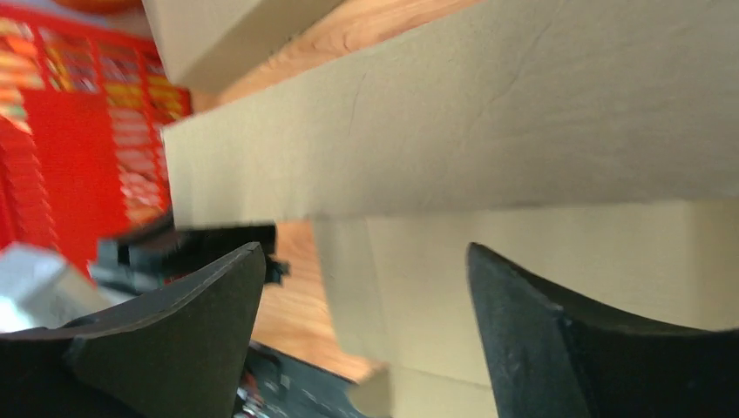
How far should the hand move laterally to line up with the cardboard at (537, 102)?
[A] 6cm right
[B] 6cm left
[A] 6cm right
Depth estimate for the cardboard at (537, 102), please.
[A] 46cm
[B] 18cm
[C] 29cm
[D] 12cm
[D] 12cm
